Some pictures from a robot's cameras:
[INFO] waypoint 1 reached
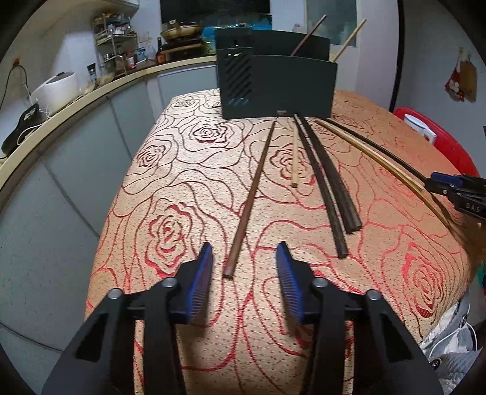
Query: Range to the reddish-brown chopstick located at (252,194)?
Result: Approximately 16.8 cm
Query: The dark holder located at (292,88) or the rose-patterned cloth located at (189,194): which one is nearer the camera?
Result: The rose-patterned cloth
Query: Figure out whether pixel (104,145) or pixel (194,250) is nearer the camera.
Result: Pixel (194,250)
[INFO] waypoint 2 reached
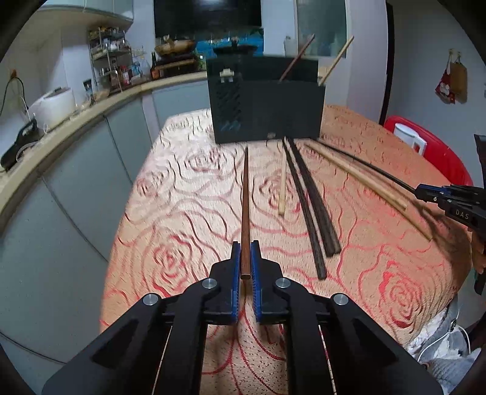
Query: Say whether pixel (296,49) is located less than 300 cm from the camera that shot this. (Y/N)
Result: Y
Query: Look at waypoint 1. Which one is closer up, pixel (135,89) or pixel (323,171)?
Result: Pixel (323,171)
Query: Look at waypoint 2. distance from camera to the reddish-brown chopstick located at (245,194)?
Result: Approximately 22.1 cm
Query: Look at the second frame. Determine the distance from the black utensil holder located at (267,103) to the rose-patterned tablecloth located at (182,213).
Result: Approximately 22.8 cm
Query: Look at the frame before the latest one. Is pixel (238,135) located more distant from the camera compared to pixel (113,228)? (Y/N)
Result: Y
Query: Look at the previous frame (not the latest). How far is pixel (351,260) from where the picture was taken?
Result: Approximately 11.8 cm
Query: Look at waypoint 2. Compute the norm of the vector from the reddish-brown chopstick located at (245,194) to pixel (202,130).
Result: Approximately 25.6 cm
